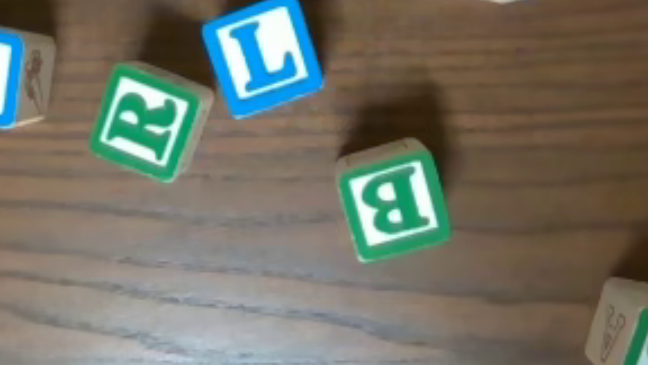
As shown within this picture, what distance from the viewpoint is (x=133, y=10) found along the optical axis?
0.251 metres

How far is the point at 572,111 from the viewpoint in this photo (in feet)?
0.849

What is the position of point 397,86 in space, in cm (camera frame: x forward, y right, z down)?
(25.7, 2.4, -3.2)

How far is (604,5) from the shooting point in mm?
253

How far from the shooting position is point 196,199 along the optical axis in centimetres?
26.2

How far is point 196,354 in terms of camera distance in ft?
0.895

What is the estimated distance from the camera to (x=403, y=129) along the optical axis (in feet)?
0.850

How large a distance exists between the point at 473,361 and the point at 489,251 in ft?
0.140

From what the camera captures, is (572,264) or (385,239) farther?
(572,264)

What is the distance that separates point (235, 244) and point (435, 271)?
2.87 inches

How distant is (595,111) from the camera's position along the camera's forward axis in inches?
10.19

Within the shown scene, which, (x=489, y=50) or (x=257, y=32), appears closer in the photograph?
(x=257, y=32)

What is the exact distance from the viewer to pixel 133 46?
253mm

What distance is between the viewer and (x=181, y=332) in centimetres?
27.1

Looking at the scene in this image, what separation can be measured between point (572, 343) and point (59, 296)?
0.629ft

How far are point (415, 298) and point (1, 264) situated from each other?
0.157m

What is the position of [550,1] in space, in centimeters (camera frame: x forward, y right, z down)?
(25.2, 7.2, -5.8)

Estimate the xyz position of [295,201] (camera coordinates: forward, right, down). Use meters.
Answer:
(0.263, -0.011, 0.007)

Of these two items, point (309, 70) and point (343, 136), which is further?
point (343, 136)

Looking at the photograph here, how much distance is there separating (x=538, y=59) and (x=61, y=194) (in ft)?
0.567

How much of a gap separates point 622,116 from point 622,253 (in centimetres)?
4.8
